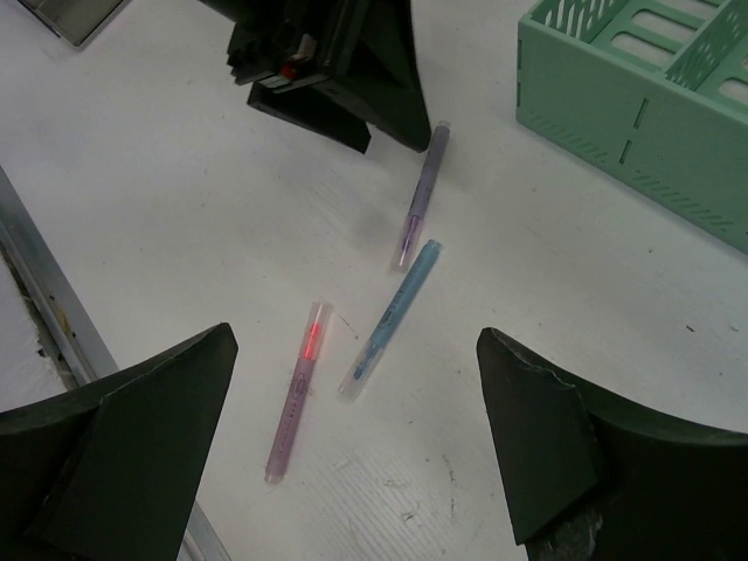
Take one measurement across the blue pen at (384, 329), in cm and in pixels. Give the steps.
Real size ≈ 12.1 cm
Edges: (344, 397), (437, 242)
Apparent size = √((437 - 344)² + (397 - 242)²) = 181 px
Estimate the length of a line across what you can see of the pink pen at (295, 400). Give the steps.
Real size ≈ 12.4 cm
Edges: (272, 483), (323, 302)
Apparent size = √((323 - 272)² + (483 - 302)²) = 188 px
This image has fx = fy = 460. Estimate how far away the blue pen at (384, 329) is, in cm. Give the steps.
Distance = focal length · real size / apparent size = 460 · 12.1 / 181 = 30.8 cm
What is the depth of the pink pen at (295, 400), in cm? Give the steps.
Distance = focal length · real size / apparent size = 460 · 12.4 / 188 = 30.3 cm
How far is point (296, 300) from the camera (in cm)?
33.4
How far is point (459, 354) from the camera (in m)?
0.29
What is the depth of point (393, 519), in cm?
27.1
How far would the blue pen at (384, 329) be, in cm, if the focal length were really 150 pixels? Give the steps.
Distance = focal length · real size / apparent size = 150 · 12.1 / 181 = 10.0 cm
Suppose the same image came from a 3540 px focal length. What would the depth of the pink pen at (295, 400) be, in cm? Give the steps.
Distance = focal length · real size / apparent size = 3540 · 12.4 / 188 = 233.5 cm
